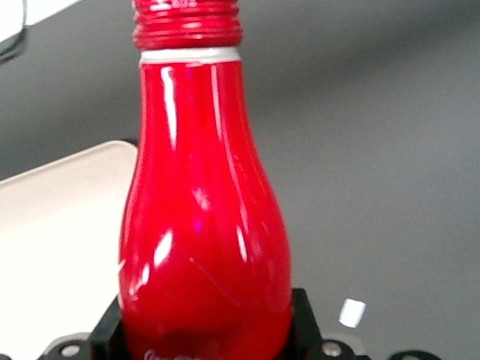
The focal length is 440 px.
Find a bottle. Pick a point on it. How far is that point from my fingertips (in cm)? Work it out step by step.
Where the fingertips would meet: at (207, 309), depth ≈ 15.5 cm
Bottle: at (205, 255), depth ≈ 11.0 cm
Forward = object depth - fingertip depth = 11.0 - 15.5 = -4.5 cm
Right of the fingertips ≈ 0.2 cm
Down from the fingertips ≈ -2.9 cm
Straight-line distance = sqrt(forward^2 + right^2 + down^2) = sqrt((-4.5)^2 + 0.2^2 + (-2.9)^2) = 5.4 cm
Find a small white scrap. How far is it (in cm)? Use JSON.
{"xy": [352, 311], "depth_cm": 46.3}
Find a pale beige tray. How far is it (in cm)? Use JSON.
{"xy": [5, 269], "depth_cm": 51.5}
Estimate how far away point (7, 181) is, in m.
0.51
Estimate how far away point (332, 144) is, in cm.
45.5
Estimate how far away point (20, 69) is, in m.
0.50
